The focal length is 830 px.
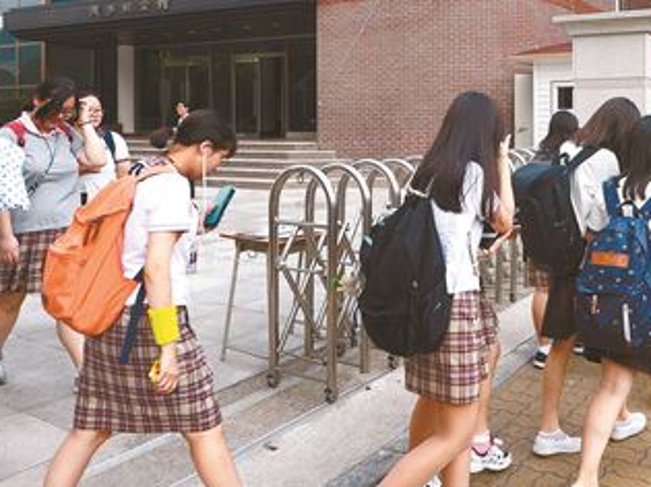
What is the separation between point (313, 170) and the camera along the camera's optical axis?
4.82 meters

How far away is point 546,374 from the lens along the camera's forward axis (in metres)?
3.99

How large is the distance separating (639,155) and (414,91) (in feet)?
54.4

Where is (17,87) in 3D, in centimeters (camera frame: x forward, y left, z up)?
(2921, 996, 512)

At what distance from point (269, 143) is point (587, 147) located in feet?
61.6

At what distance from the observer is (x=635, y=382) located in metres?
5.09

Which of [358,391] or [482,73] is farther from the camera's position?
[482,73]

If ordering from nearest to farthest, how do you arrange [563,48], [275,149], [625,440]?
[625,440] → [563,48] → [275,149]

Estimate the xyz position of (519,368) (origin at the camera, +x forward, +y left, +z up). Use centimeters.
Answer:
(553, -132, -85)

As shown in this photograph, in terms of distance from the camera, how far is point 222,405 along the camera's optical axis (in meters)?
4.90

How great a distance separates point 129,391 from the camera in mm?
2966

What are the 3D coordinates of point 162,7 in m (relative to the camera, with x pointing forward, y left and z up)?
(22.37, 4.12, 6.09)

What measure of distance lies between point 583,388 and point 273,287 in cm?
202

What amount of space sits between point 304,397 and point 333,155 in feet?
53.3

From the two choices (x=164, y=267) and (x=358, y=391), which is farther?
(x=358, y=391)

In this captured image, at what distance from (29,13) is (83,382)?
81.1 ft

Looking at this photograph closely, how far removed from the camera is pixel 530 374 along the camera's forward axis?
5402 millimetres

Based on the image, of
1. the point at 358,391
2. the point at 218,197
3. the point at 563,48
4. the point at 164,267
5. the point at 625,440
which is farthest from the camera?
the point at 563,48

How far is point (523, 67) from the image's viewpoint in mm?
19373

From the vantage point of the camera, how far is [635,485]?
363 cm

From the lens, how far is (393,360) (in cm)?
541

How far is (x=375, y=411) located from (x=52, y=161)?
2312 millimetres

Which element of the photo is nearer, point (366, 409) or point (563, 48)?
point (366, 409)
